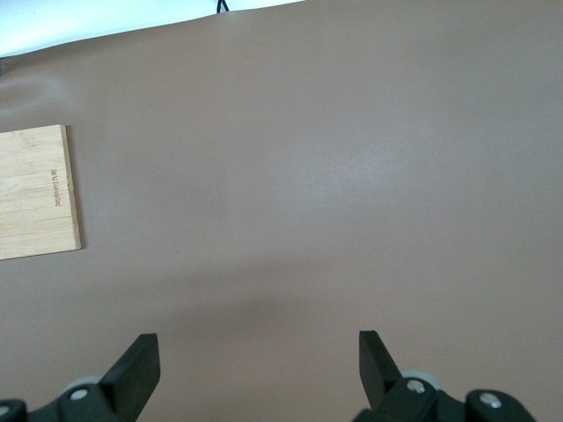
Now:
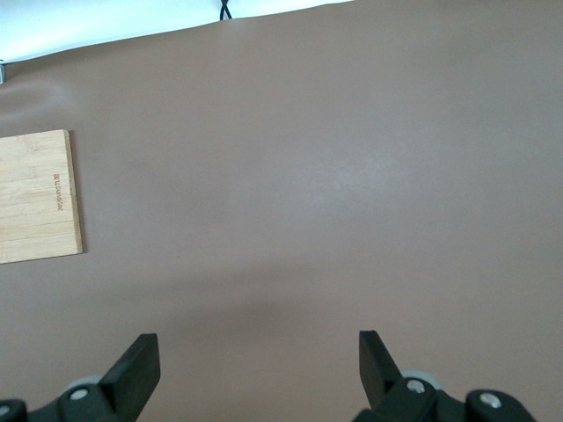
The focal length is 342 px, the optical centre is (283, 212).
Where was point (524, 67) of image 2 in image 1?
[525, 58]
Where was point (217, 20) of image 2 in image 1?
[214, 13]
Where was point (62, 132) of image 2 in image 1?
[58, 127]
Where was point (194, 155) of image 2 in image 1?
[192, 149]
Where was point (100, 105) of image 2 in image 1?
[97, 100]
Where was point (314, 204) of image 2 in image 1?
[313, 198]
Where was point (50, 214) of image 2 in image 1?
[48, 209]
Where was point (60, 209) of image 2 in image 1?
[57, 205]
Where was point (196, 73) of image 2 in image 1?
[193, 67]
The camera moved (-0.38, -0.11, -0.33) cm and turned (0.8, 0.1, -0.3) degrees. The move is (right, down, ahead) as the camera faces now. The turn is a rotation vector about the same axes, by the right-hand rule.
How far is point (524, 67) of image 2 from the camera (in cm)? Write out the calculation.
Match in image 1: (525, 58)
Lens distortion: small
Corrected for the turn = (525, 58) rotated by (-0.8, -0.1, 0.3) degrees = (523, 65)
Shift in y = 65 - 67 = -2 px, too small to triangulate
Depth by eye ≈ 61.2 cm
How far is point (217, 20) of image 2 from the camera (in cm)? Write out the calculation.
Match in image 1: (214, 13)
Lens distortion: small
Corrected for the turn = (214, 13) rotated by (-0.8, -0.1, 0.3) degrees = (215, 19)
Shift in x = 215 - 217 = -2 px, too small to triangulate
Depth by eye ≈ 64.6 cm
